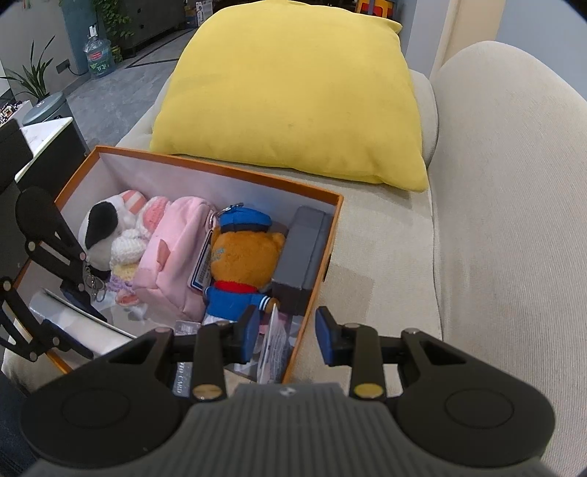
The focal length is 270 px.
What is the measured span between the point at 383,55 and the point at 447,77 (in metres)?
0.182

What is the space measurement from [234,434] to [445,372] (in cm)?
5.3

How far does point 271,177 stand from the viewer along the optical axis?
0.693ft

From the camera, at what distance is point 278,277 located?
19.1 centimetres

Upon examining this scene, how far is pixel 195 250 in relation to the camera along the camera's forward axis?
0.234m

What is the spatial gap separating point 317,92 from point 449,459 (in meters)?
0.368

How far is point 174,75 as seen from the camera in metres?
0.368

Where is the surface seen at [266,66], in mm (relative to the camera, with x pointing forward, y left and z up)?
(322, 44, 257)

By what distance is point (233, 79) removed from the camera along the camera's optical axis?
12.99 inches

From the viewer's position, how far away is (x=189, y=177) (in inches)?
9.45

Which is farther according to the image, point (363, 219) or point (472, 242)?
point (363, 219)

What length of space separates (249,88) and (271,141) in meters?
0.087

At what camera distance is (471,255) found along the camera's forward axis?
0.908 ft

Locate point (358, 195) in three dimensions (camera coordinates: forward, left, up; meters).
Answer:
(0.370, -0.085, 0.076)

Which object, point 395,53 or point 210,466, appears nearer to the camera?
point 210,466

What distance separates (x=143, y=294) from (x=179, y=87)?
346 millimetres

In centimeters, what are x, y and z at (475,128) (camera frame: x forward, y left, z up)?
(30.5, -25.4, 17.4)

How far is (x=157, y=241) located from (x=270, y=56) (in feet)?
0.993

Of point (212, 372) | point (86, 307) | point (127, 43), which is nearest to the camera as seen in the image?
point (212, 372)

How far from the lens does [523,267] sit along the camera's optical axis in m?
0.199

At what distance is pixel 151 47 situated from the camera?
1.821 m

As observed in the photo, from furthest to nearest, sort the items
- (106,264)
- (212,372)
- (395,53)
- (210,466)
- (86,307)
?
(395,53)
(106,264)
(86,307)
(212,372)
(210,466)

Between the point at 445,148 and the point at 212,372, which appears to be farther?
the point at 445,148
